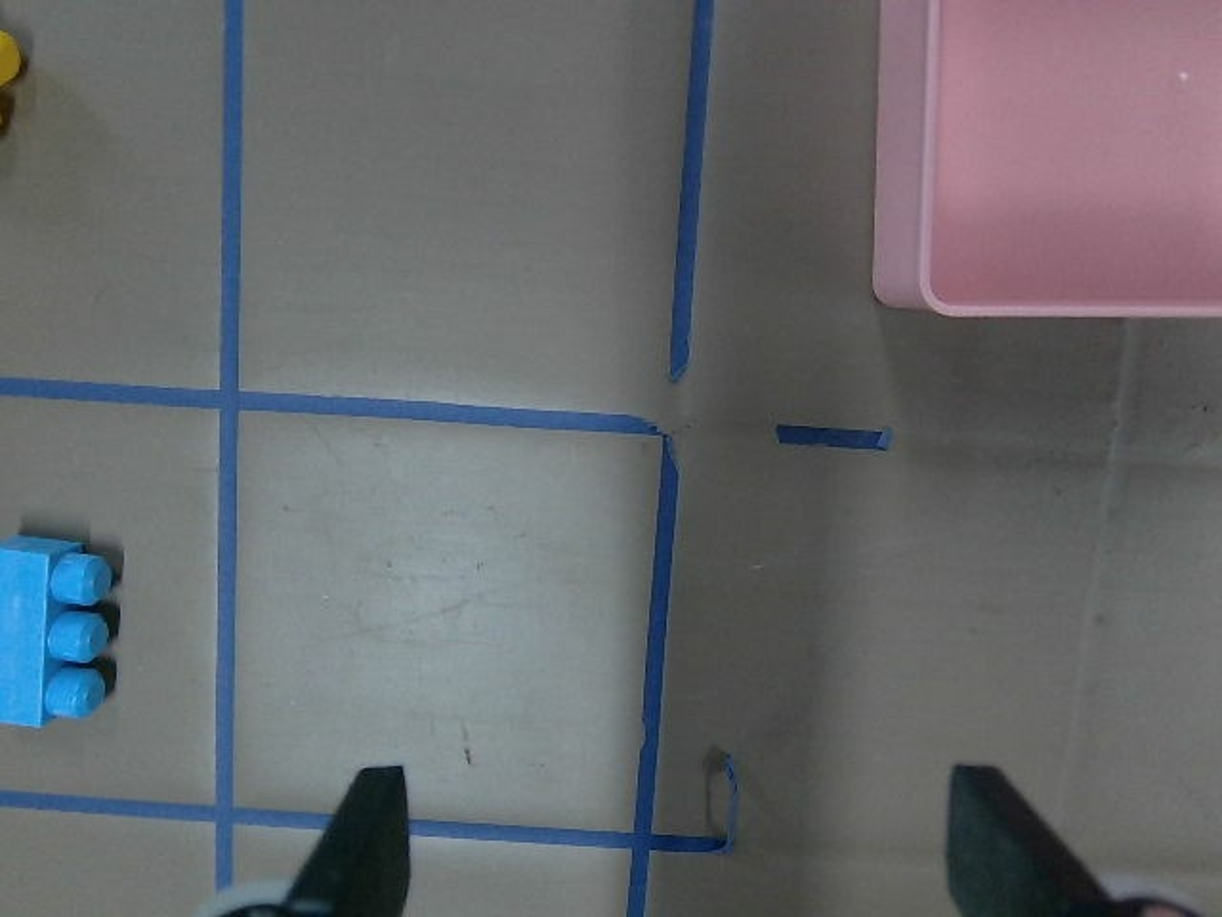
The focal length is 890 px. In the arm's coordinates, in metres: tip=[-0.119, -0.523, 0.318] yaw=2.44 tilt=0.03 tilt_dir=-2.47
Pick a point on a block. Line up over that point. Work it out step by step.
Block: at (52, 581)
Where the gripper would land: (640, 518)
Gap right in the image ≈ -0.309 m
Gap up in the image ≈ -0.023 m
Image right, in the arm's axes = (cos(yaw), sin(yaw)) = (cos(2.44), sin(2.44)) = (-0.764, 0.645)
Image up, in the arm's axes = (-sin(yaw), cos(yaw)) = (-0.645, -0.764)
Move = gap right × image right + gap up × image up = -0.309 × (-0.764, 0.645) + (-0.023) × (-0.645, -0.764) = (0.251, -0.182) m
Target = tip + move = (-0.119, -0.523) + (0.251, -0.182) = (0.132, -0.705) m
Length of the move = √(0.251² + (-0.182)²) = 0.310 m
Lined up already (within 0.02 m)? 0.310 ≥ 0.02, so no
